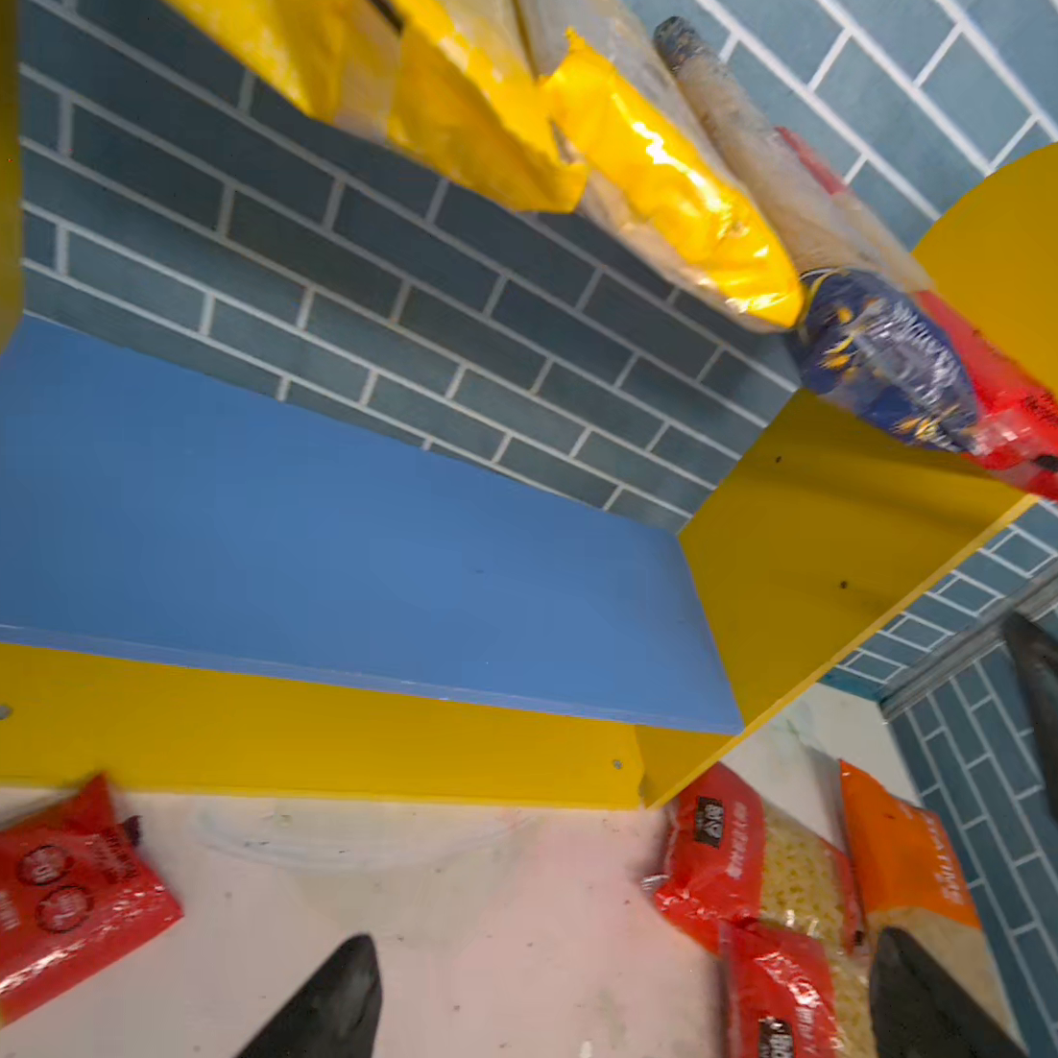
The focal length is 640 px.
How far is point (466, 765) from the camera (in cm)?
51.0
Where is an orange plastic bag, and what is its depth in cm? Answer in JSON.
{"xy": [911, 884], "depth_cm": 66.3}
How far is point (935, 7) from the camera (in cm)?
41.6
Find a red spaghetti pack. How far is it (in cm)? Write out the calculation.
Location: (752, 869)
Endpoints: (672, 825), (835, 945)
Span in pixels = sqrt((835 - 672)**2 + (945 - 825)**2) = 202 px
Actual span ~ 17.6 cm
Depth = focal length * actual span / span in pixels = 640 * 17.6 / 202 = 55.8 cm
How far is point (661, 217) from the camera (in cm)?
16.4
